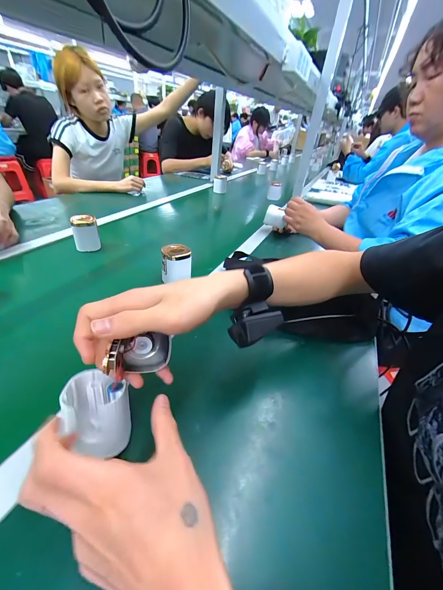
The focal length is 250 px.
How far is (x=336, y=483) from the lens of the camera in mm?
268

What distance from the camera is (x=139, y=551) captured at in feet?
0.498

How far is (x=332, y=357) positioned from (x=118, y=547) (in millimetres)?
358

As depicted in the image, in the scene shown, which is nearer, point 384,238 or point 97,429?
point 97,429

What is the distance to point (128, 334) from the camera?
20.1 centimetres

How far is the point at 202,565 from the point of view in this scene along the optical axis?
5.94 inches

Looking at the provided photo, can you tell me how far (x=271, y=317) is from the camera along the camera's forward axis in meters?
0.303

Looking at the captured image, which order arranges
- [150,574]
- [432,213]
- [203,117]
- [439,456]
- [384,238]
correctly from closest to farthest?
[150,574] < [439,456] < [432,213] < [384,238] < [203,117]

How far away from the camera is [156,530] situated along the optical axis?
15.7cm

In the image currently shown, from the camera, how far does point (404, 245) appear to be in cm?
29.8

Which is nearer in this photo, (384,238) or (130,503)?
(130,503)

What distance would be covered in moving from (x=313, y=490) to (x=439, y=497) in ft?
0.348

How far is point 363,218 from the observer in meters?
0.763

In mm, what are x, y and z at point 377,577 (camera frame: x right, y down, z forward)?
(124, 226, 206)

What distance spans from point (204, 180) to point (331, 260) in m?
1.202

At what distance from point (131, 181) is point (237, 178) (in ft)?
2.526

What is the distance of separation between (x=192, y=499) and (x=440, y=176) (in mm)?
754

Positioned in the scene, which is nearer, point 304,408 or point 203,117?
point 304,408

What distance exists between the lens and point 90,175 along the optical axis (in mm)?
1156

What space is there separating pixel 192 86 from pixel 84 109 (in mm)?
426

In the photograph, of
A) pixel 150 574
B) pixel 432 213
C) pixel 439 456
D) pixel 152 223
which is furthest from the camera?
pixel 152 223

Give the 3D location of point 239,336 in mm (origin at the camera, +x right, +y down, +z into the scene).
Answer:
(20, 45, 278)

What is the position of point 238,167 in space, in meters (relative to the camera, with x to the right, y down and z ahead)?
(0.114, -0.895, 1.791)
